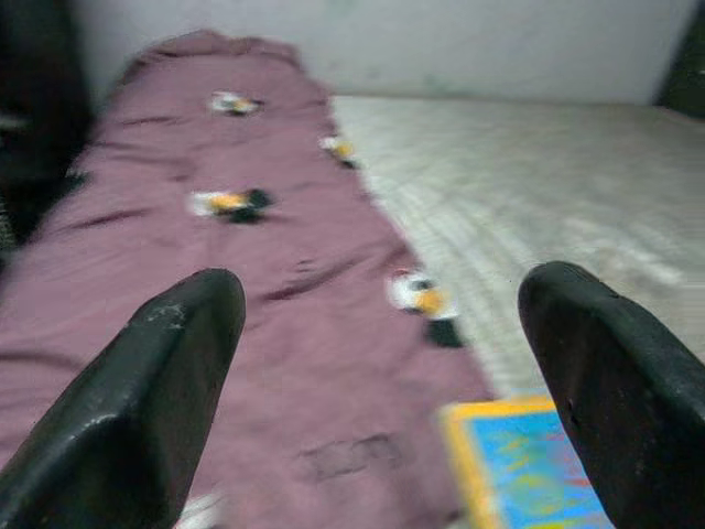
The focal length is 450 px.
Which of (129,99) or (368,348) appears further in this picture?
(129,99)

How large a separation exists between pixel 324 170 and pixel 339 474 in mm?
591

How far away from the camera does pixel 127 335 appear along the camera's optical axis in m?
0.068

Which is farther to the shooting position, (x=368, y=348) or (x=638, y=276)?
(x=638, y=276)

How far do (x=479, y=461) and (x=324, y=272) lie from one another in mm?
264

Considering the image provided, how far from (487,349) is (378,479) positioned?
0.239 meters

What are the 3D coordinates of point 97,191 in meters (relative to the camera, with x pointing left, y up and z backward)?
(0.378, 0.110, -0.660)

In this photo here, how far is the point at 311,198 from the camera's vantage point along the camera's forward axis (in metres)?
0.685

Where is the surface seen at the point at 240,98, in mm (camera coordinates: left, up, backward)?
(255, 374, -1005)

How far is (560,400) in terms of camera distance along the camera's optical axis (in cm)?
8.7

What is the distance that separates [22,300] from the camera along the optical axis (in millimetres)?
462

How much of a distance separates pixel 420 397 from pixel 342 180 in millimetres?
471

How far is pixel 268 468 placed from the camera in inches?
9.97

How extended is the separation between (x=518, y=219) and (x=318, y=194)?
12.86 inches

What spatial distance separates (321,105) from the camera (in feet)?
3.464

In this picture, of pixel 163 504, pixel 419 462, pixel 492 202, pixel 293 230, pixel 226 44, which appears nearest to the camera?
pixel 163 504

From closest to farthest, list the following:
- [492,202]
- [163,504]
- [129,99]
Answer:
[163,504], [492,202], [129,99]

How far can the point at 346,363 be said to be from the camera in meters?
0.405

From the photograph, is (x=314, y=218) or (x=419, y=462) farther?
(x=314, y=218)

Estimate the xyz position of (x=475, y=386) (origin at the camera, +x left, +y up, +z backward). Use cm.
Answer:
(-11.1, -11.1, -41.1)

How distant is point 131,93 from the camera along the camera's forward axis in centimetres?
94.7

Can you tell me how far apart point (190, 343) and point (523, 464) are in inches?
13.39

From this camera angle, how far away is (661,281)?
2.026ft
